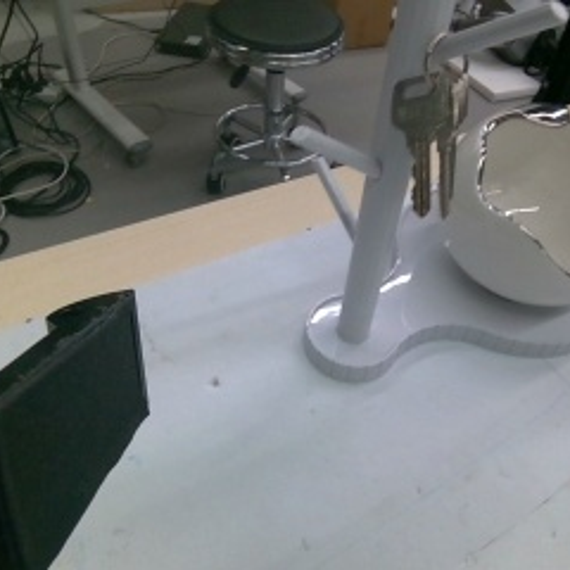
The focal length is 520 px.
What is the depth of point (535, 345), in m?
0.331
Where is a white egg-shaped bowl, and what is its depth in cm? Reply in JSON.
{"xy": [554, 203], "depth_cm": 36.6}
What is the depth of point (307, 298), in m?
0.350
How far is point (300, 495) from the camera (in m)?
0.261
